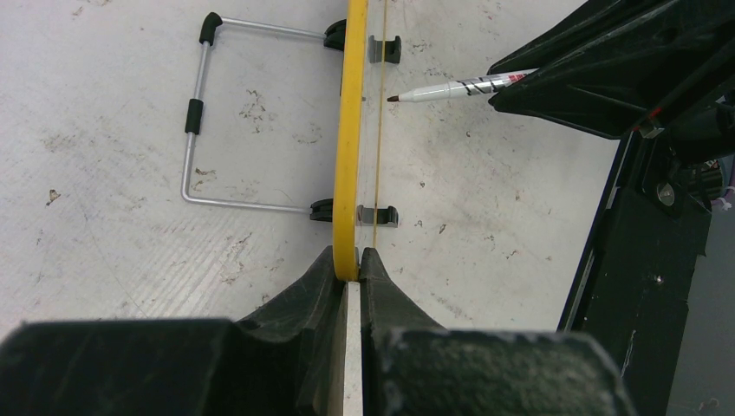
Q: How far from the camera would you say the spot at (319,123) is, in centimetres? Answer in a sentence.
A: Seen from the camera, the spot at (319,123) lies at a depth of 32.4 centimetres.
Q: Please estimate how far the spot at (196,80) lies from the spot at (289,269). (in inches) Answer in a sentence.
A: The vector from the spot at (196,80) to the spot at (289,269) has a length of 6.6 inches.
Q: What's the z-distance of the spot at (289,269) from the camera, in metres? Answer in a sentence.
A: From where the picture was taken, the spot at (289,269) is about 0.294 metres away.
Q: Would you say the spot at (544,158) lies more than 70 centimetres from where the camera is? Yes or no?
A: no
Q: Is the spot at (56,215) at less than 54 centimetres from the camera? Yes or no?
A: yes
